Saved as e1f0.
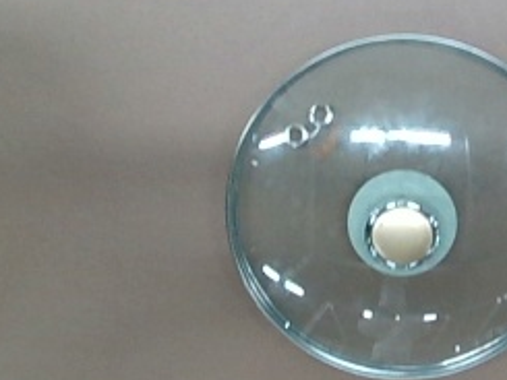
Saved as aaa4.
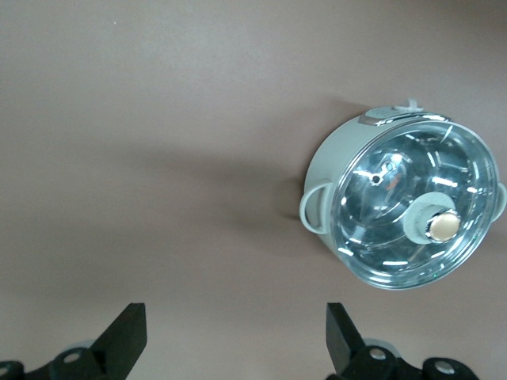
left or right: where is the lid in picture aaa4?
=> right
